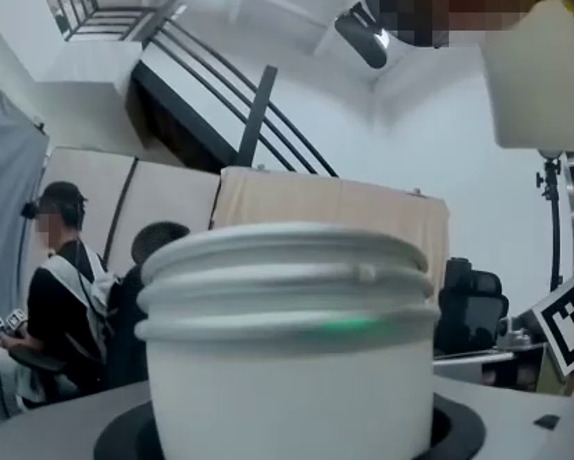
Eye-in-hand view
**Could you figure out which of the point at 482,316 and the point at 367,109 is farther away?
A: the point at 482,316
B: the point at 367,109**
B

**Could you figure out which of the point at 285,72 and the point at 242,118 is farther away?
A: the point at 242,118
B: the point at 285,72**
B

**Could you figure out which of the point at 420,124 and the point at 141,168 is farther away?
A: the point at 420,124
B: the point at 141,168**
A

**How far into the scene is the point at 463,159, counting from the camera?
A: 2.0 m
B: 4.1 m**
A

